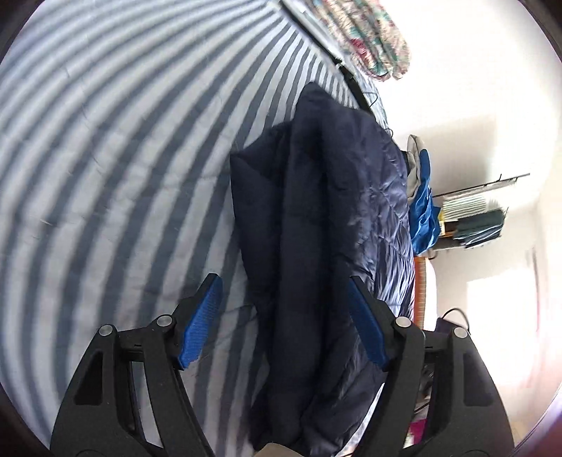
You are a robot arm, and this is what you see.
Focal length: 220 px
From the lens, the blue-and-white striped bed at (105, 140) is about 73 mm away.
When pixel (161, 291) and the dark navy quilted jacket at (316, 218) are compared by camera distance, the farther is the dark navy quilted jacket at (316, 218).
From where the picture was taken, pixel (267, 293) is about 133 mm away.
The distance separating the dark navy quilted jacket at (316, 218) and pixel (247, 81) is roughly 134 mm.
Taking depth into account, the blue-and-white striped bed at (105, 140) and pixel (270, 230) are 111 mm apart.
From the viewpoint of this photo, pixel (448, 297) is 2304 mm away.
